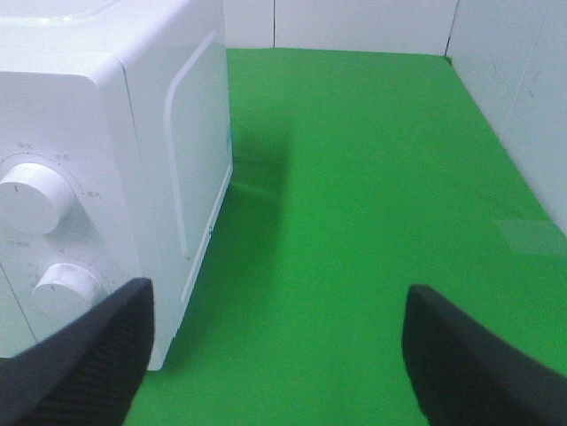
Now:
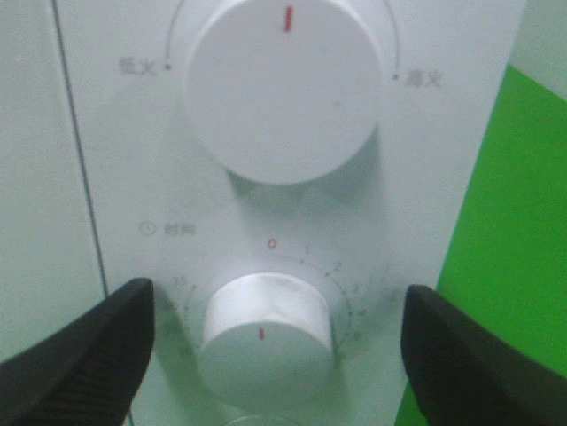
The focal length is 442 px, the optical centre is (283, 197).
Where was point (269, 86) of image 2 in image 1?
[20, 205]
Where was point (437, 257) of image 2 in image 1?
[137, 259]
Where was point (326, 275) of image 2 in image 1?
[90, 265]
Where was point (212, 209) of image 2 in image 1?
[32, 237]
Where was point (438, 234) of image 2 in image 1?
[132, 249]
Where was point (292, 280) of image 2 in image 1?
[73, 266]
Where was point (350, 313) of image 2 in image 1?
[108, 281]
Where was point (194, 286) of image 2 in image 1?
[36, 267]
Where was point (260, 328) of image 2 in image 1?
[51, 286]
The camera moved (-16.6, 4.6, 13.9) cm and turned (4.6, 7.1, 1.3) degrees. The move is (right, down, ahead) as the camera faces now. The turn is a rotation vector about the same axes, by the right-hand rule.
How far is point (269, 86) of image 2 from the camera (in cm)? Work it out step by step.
In image 1: (20, 205)
Lens distortion: small
Corrected for the turn = (20, 205) rotated by (-4.6, -7.1, -1.3) degrees = (-62, 250)
Parallax in x = -62 - 269 = -331 px
Pixels from centre = -62 - 283 = -345 px
Depth = (focal length * move right - pixels from centre * move ahead) / parallax = (442 * (-16.6) - (-345) * 13.9) / (-331) = (-7337.2 - (-4795.5)) / (-331) = -2541.7 / (-331) = 7.7 cm
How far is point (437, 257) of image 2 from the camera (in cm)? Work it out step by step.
In image 1: (137, 259)
Lens distortion: small
Corrected for the turn = (137, 259) rotated by (-4.6, -7.1, -1.3) degrees = (72, 304)
Parallax in x = 72 - 437 = -365 px
Pixels from centre = 72 - 283 = -211 px
Depth = (focal length * move right - pixels from centre * move ahead) / parallax = (442 * (-16.6) - (-211) * 13.9) / (-365) = (-7337.2 - (-2932.9)) / (-365) = -4404.3 / (-365) = 12.1 cm
